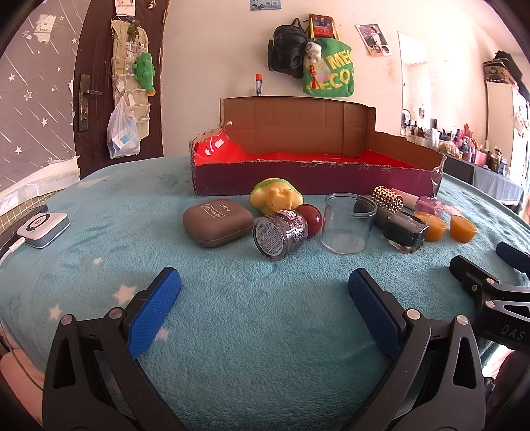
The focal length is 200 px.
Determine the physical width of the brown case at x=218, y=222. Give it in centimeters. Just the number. 5
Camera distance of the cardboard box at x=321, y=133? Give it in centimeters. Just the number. 45
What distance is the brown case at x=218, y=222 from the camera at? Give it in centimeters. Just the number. 14
